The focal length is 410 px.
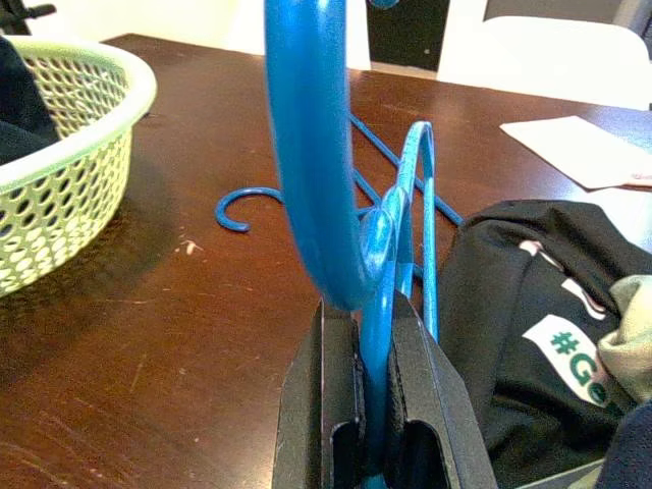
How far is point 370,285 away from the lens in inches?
2.37

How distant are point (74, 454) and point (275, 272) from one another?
0.140 metres

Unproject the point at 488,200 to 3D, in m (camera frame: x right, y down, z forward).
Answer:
(0.130, -0.027, 0.333)

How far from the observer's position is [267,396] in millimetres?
207

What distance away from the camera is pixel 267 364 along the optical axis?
0.222m

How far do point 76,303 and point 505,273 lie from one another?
0.817 ft

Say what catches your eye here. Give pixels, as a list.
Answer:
- blue plastic hanger (311,154)

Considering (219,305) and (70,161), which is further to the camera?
(219,305)

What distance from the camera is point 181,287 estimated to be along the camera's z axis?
0.263 m

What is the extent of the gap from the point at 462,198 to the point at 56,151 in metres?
0.273

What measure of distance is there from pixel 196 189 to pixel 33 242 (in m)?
0.134

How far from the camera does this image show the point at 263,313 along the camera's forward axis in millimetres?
249

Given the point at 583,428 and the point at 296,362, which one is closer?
the point at 296,362

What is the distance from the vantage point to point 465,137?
42.0 centimetres

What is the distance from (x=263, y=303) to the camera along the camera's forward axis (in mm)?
255

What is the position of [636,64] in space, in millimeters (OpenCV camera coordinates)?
(420, -227, 570)

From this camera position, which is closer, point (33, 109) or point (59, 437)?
point (59, 437)

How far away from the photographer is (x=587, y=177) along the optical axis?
1.179ft
